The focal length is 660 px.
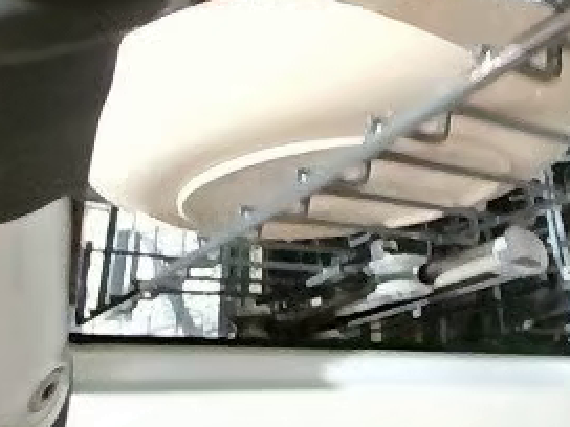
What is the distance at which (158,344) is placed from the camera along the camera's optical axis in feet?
1.05

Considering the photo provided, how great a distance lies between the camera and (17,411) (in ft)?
0.27

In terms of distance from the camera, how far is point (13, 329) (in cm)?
7.4

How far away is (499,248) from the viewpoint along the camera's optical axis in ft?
0.84

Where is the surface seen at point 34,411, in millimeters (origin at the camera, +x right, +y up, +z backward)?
(-30, -23, -84)

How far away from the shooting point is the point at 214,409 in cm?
25.8

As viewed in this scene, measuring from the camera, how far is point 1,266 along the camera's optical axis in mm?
68

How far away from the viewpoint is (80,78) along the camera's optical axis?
6.1 centimetres

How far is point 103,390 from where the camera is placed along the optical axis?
276 mm

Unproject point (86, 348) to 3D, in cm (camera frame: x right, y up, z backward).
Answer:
(-8.1, -5.5, -28.8)

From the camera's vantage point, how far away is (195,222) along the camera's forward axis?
23.0cm

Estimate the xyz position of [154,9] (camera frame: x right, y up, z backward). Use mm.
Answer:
(-12, 19, -62)
